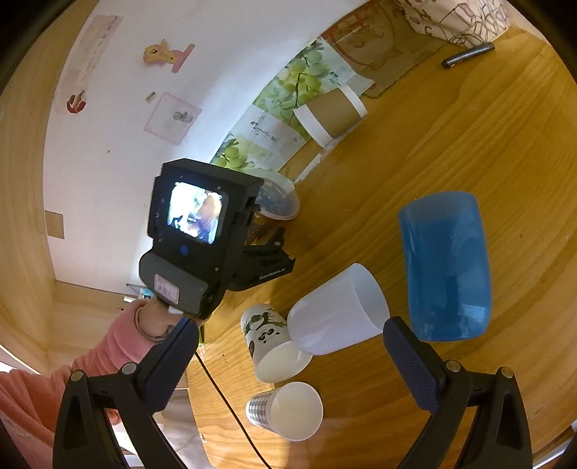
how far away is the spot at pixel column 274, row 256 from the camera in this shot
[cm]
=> around 23.9 centimetres
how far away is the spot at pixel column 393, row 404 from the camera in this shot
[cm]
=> around 16.2 centimetres
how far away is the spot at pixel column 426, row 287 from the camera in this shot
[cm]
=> around 12.7 centimetres
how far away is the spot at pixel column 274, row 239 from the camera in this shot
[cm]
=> around 26.2 centimetres
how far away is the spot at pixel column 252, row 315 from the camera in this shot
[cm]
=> around 26.0 centimetres
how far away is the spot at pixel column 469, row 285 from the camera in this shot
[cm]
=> around 10.8 centimetres
